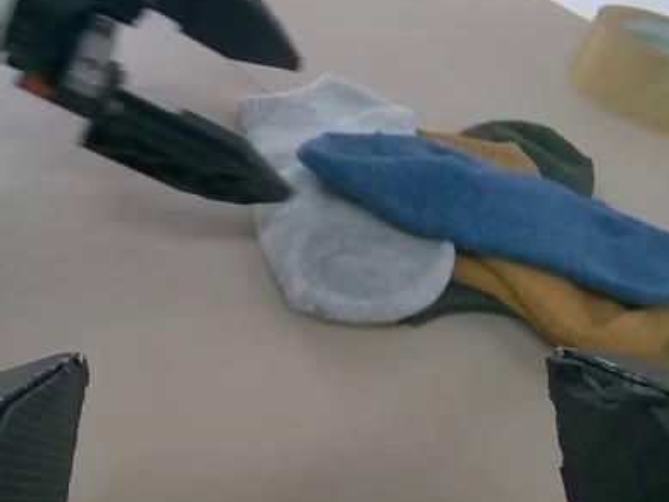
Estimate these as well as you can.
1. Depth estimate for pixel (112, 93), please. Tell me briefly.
Somewhere near 222 mm.
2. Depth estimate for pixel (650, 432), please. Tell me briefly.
Somewhere near 76 mm.
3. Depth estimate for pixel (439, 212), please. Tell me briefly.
Somewhere near 279 mm.
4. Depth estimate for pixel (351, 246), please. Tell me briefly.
Somewhere near 276 mm.
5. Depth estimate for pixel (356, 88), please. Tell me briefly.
Somewhere near 394 mm.
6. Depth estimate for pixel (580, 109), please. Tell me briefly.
Somewhere near 494 mm.
